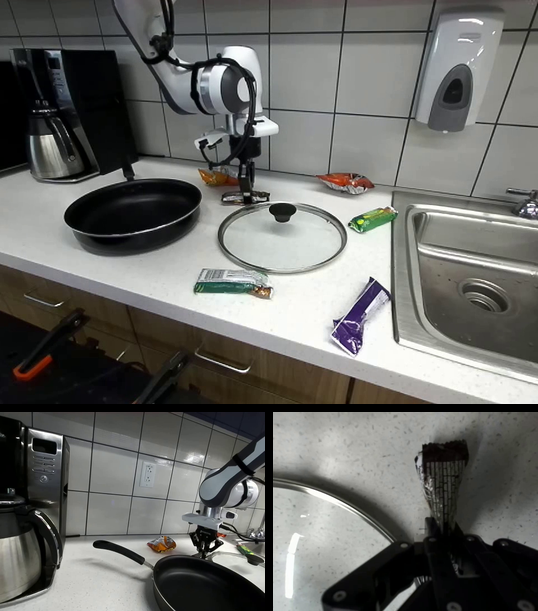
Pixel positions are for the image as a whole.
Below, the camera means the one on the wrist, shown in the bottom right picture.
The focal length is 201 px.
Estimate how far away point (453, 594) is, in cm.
7.5
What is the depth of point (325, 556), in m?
0.196
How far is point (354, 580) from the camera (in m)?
0.092
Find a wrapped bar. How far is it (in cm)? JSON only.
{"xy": [444, 478], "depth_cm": 13.4}
